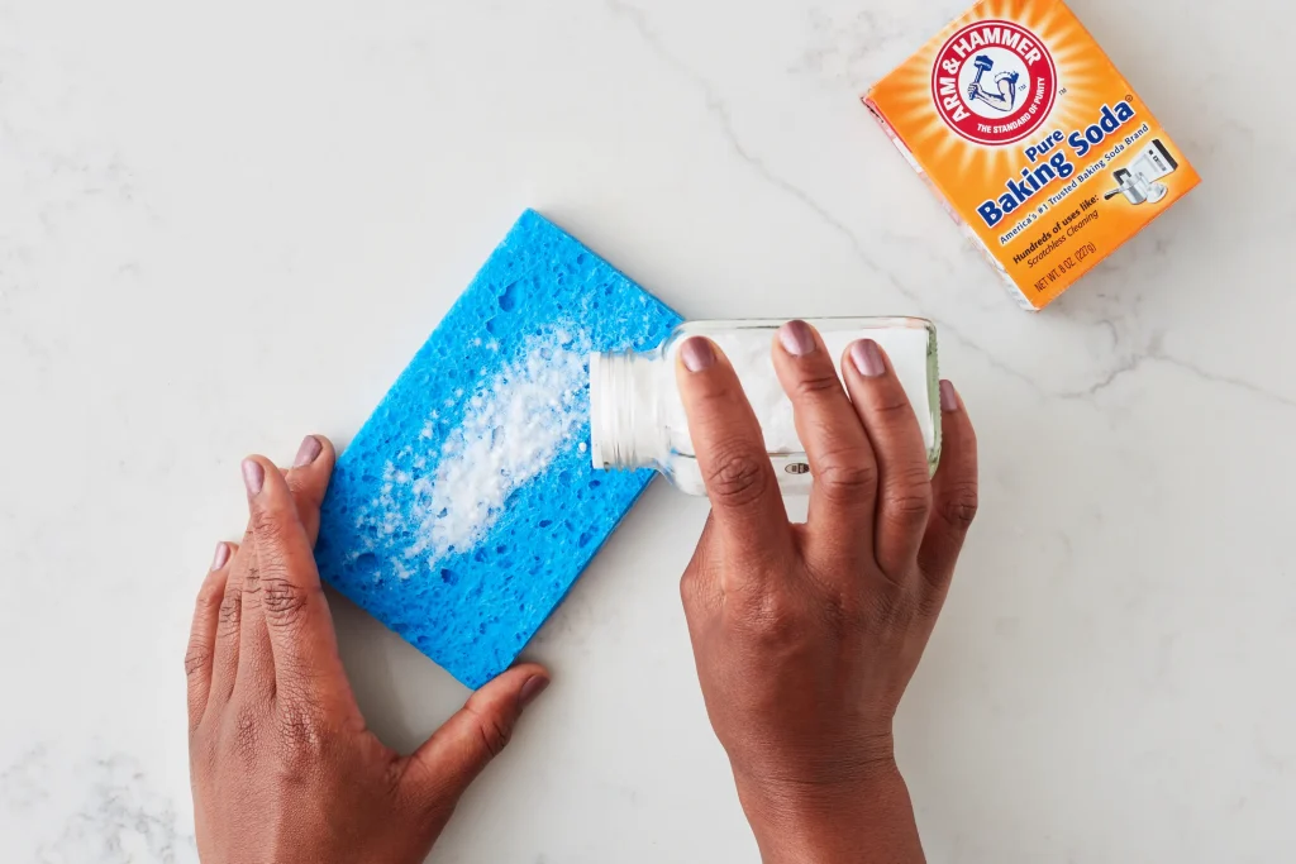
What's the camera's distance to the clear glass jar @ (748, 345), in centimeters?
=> approximately 38.3 centimeters
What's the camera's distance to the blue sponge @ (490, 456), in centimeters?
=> approximately 45.1 centimeters
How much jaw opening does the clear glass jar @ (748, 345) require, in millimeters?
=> approximately 55 millimeters
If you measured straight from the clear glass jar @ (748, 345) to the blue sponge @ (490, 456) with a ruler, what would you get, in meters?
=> approximately 0.118 meters
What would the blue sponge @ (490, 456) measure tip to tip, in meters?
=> approximately 0.158 meters
